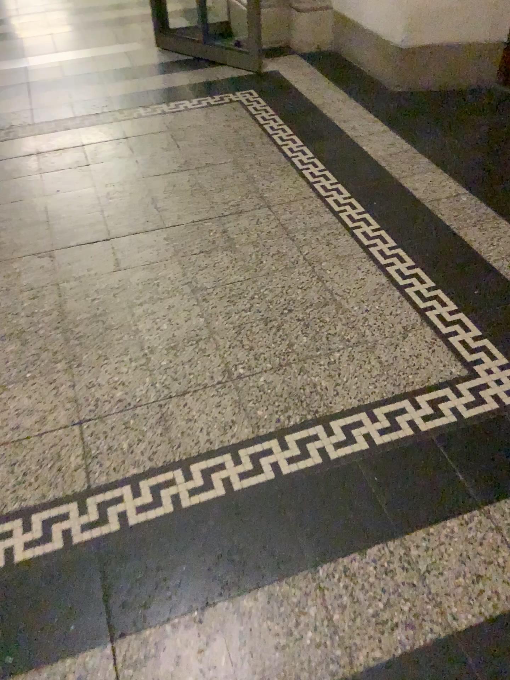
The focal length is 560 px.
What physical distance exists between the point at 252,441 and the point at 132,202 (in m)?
1.25

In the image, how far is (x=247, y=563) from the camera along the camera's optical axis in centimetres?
115

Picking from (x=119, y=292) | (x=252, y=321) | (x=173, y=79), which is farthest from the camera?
(x=173, y=79)

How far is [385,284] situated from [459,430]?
583mm

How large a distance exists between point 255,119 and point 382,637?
2.38 metres

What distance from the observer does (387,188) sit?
88.0 inches

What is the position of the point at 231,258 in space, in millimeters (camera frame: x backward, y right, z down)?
(-1928, -78, -257)

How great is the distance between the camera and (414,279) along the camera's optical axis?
1.81 meters

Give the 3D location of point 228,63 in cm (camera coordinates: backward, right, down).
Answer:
(-332, -15, -158)

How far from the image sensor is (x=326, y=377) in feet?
4.96

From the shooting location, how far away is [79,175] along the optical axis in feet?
7.88

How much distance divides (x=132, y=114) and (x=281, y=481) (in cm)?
225

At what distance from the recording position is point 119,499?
127cm

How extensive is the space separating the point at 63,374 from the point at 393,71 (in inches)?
92.9

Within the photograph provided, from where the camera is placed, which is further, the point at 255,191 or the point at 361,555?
the point at 255,191

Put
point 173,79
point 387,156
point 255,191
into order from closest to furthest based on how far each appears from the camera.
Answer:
point 255,191
point 387,156
point 173,79

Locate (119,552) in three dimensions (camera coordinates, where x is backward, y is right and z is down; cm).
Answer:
(-118, -28, 46)

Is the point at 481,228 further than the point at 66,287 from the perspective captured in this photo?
Yes

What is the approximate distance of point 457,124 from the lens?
2.64m

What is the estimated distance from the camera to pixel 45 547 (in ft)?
3.89

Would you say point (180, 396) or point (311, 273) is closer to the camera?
point (180, 396)

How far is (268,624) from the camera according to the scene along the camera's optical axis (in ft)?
3.50

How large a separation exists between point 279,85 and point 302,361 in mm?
2099
